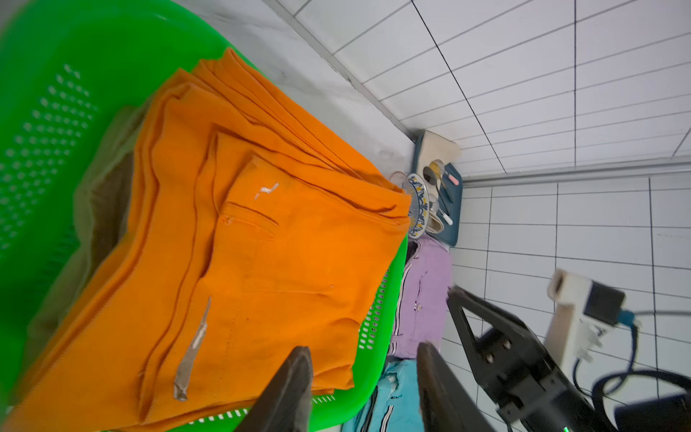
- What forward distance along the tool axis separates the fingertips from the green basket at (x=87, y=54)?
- approx. 116 millimetres
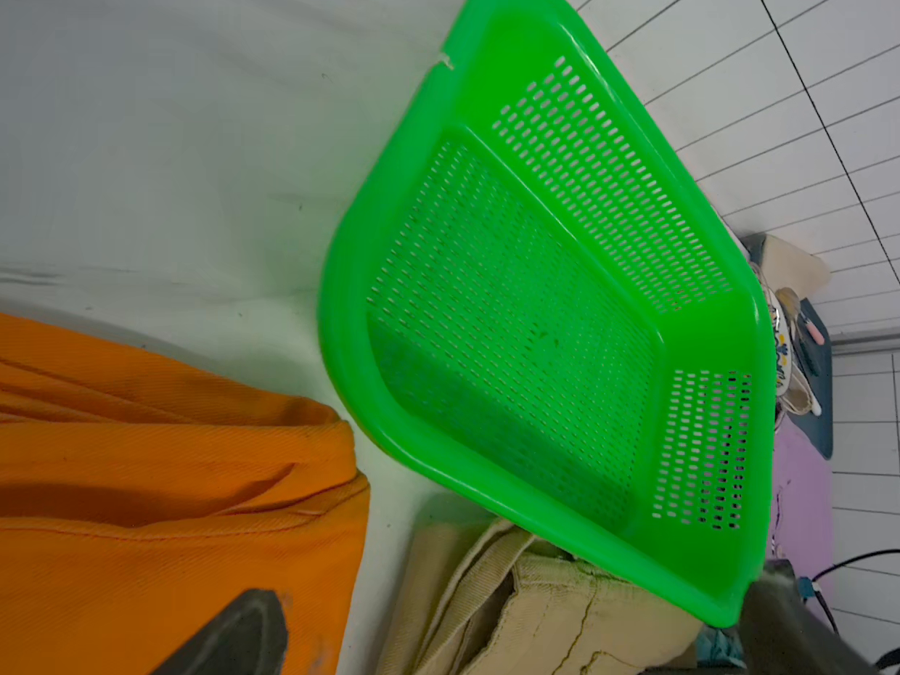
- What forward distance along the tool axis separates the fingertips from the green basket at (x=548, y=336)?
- approx. 271 millimetres
